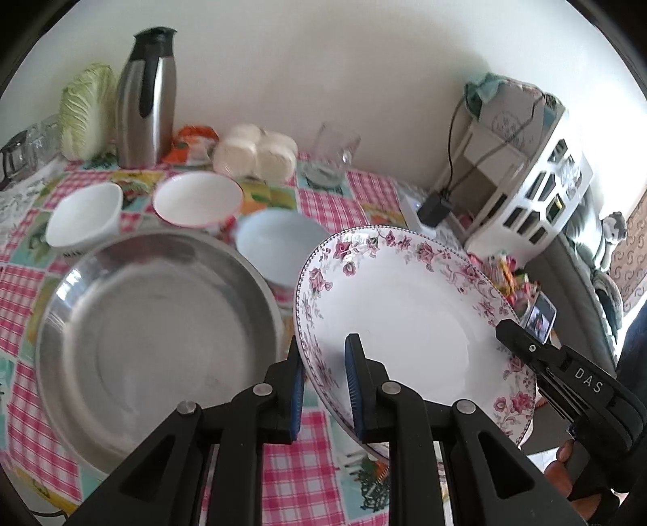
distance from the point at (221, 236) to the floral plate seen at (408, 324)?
20.7cm or so.

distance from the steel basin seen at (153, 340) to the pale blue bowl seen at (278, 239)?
18.3cm or so.

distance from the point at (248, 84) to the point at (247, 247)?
43.9cm or so.

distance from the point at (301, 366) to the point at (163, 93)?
47.2cm or so.

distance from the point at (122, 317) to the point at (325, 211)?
33.9cm or so.

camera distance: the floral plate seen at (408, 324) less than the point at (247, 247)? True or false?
true

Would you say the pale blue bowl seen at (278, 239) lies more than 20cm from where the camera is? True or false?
true

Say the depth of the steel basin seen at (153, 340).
Roughly 18.7cm.

